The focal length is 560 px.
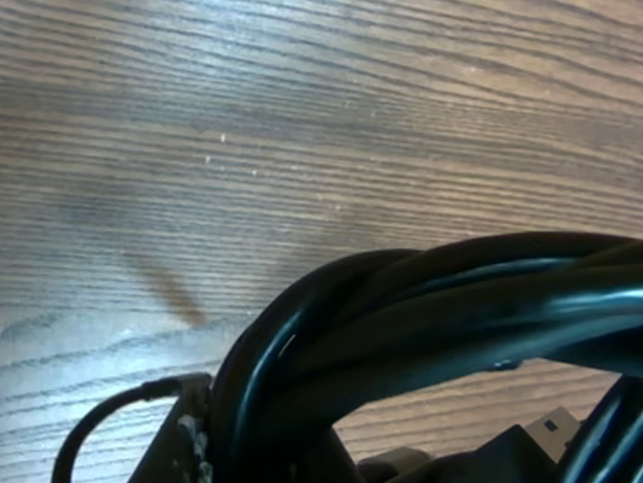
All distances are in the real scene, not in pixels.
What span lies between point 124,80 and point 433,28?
12.7 cm

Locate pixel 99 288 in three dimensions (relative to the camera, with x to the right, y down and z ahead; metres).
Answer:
(-0.093, 0.020, 0.225)

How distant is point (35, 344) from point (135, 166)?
87mm

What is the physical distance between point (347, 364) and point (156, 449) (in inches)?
1.12

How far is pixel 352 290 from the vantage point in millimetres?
86

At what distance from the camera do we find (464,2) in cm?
23.5

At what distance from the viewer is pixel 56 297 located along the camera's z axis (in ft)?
0.723

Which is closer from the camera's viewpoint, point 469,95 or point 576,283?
point 576,283

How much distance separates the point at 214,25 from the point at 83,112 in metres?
0.059

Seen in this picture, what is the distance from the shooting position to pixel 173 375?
0.251 meters

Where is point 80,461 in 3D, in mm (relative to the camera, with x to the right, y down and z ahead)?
(-111, 101, 251)

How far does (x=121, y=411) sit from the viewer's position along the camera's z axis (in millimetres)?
248

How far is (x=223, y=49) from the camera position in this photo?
8.22 inches

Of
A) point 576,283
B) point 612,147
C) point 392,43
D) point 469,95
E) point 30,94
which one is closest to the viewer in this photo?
point 576,283

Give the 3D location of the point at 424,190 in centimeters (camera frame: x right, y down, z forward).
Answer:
(4.6, -2.3, 26.0)

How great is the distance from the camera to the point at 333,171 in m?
0.242

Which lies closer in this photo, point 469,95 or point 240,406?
point 240,406

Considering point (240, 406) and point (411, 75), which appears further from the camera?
point (411, 75)

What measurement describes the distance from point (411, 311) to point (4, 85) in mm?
178

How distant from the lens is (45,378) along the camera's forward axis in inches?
9.10

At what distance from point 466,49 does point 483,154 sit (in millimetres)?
48

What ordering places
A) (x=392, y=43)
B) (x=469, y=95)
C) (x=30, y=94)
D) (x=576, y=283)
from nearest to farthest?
(x=576, y=283)
(x=30, y=94)
(x=392, y=43)
(x=469, y=95)

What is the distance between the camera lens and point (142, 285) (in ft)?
0.758
